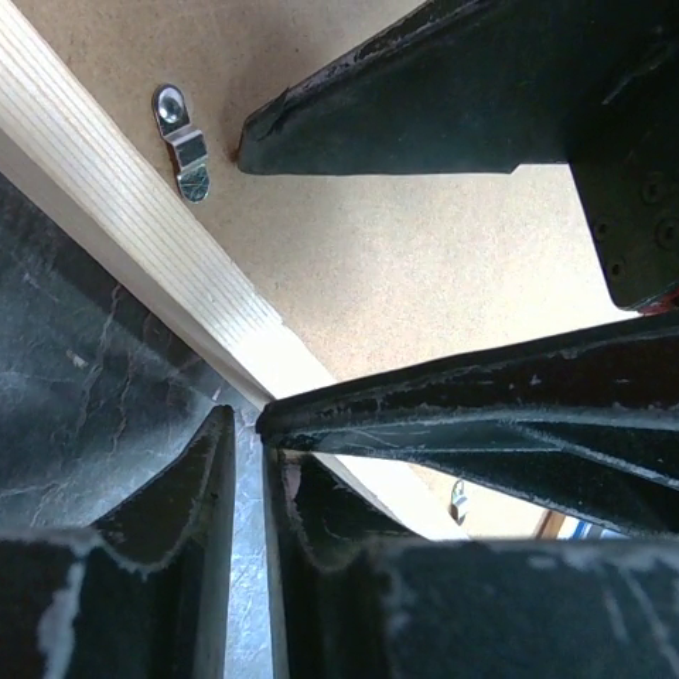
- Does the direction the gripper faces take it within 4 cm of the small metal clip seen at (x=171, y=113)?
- no
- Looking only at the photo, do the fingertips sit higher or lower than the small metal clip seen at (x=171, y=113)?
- lower
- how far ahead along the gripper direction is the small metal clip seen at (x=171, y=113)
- 2.5 cm
